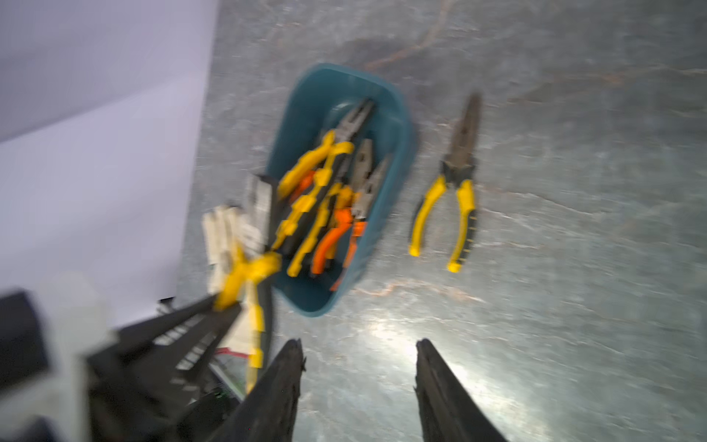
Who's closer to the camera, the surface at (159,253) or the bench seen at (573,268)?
The bench seen at (573,268).
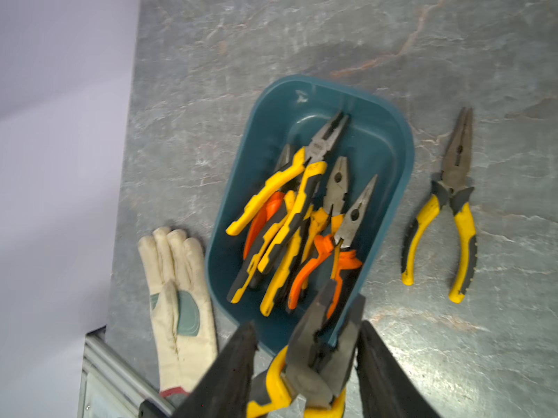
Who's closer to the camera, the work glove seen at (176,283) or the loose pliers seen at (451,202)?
The loose pliers.
